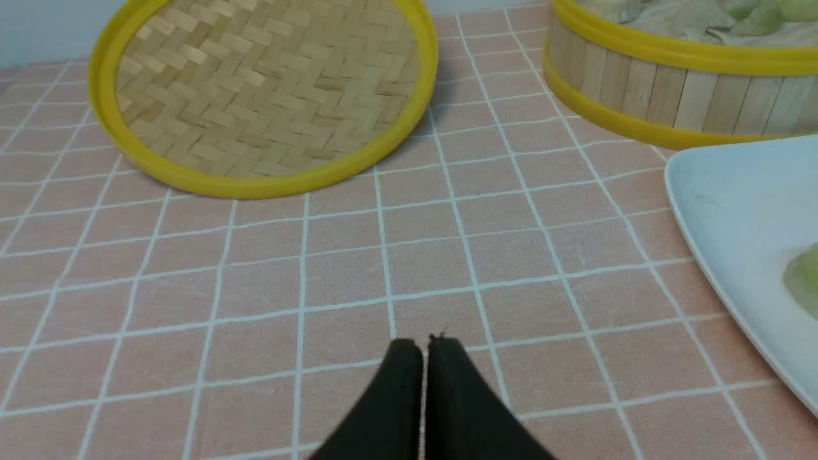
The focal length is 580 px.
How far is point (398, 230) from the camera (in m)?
0.35
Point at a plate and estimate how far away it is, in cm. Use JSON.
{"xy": [734, 204], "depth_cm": 34.1}
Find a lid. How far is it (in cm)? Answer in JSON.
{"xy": [262, 95], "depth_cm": 45.6}
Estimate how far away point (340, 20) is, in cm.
49.1
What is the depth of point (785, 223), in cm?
32.8
